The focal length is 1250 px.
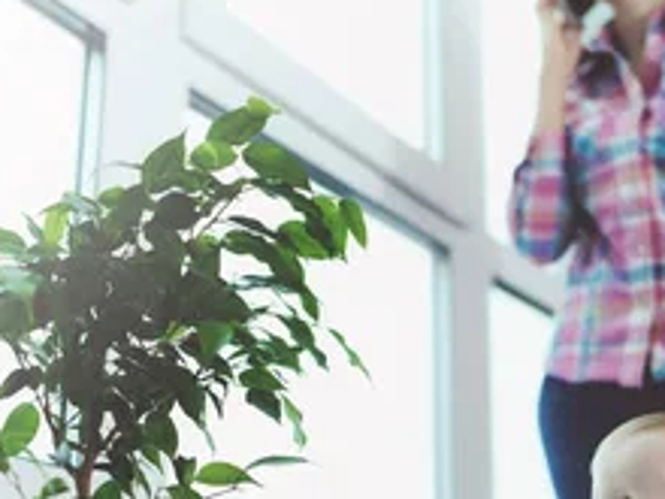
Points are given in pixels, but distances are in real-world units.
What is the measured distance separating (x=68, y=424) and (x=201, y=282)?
14cm

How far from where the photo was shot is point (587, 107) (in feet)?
5.86

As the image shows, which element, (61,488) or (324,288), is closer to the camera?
(61,488)

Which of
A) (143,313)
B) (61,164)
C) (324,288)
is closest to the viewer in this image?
(143,313)

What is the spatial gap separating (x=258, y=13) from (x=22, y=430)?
0.98m

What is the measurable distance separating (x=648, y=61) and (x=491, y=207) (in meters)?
0.46

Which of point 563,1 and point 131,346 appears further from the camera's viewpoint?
point 563,1

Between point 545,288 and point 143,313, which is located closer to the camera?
point 143,313

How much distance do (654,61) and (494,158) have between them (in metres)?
0.49

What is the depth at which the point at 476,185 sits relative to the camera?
1.97 meters

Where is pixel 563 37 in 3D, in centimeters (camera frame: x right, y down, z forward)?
(33, -30, 183)

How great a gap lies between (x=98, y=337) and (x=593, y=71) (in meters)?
1.22

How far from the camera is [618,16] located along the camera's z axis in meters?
1.86

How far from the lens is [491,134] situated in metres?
2.24

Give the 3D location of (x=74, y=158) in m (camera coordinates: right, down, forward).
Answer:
(-0.26, -0.09, 1.27)

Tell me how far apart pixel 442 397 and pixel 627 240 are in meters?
0.37

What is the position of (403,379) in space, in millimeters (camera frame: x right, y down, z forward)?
(103, 190, 1802)

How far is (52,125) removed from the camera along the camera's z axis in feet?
4.17

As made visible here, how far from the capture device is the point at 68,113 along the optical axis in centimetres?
128

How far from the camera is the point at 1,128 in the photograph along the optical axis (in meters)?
1.24

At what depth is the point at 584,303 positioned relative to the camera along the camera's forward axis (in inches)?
66.2

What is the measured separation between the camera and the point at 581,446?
5.29ft

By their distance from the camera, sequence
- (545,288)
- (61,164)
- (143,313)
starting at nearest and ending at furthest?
(143,313), (61,164), (545,288)
